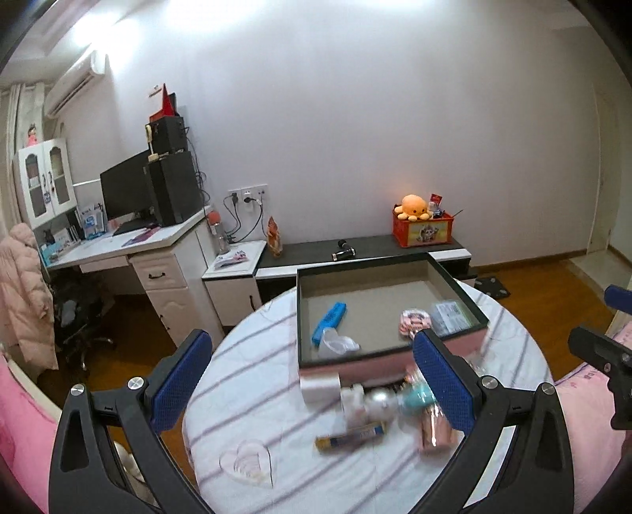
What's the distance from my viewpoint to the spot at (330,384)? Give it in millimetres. 264
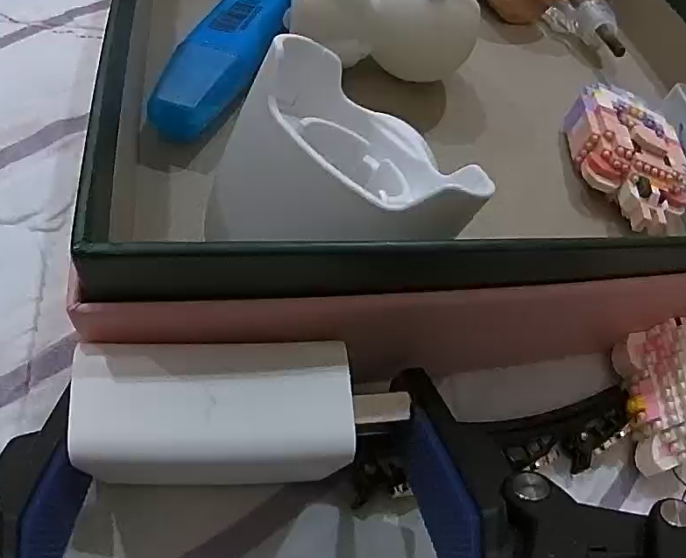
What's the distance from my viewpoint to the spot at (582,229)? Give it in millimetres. 173
